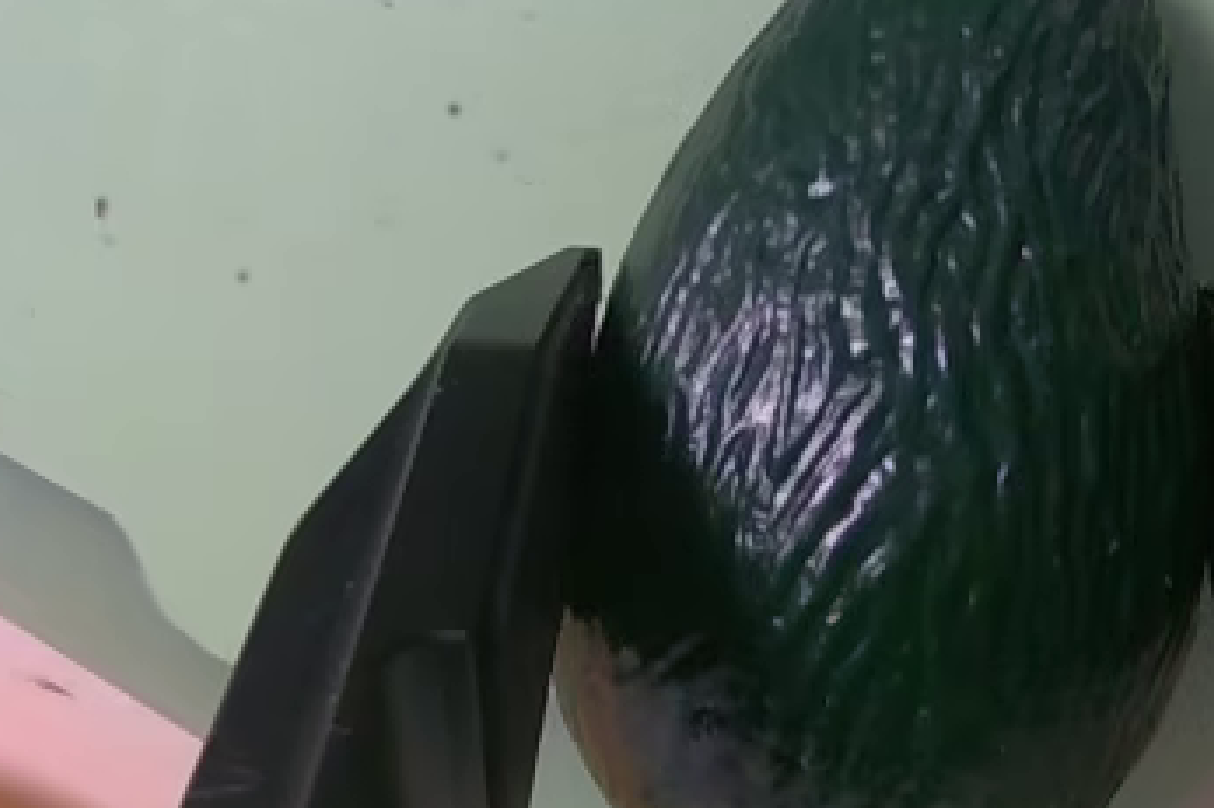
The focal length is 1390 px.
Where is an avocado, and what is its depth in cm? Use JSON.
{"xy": [893, 543], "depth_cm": 9.2}
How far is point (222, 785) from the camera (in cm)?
7.0
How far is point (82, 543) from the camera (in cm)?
19.2
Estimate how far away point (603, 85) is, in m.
0.16
